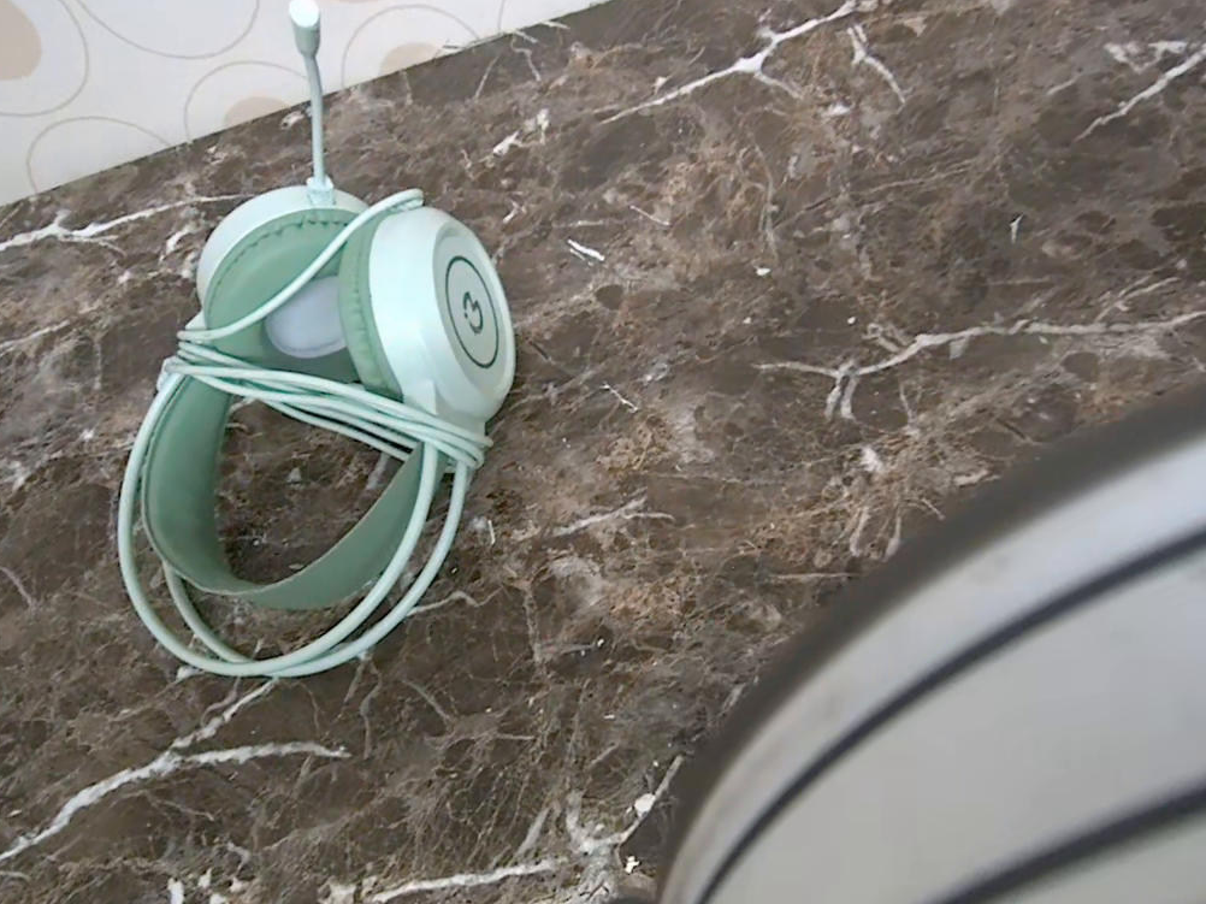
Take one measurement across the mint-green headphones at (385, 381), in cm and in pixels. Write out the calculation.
Physical size ~ 14.3 cm
Edge pixels: (198, 314), (488, 419)
Size in pixels = sqrt((488 - 198)**2 + (419 - 314)**2) = 308 px
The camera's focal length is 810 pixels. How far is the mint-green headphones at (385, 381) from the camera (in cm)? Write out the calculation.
Distance from the camera = focal length * physical size / size in pixels = 810 * 14.3 / 308 = 37.6 cm
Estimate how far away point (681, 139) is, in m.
0.492
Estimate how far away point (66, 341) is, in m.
0.496
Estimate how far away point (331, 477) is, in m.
0.433
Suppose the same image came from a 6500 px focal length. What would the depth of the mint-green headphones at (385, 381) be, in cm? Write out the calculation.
Distance from the camera = focal length * physical size / size in pixels = 6500 * 14.3 / 308 = 301.8 cm
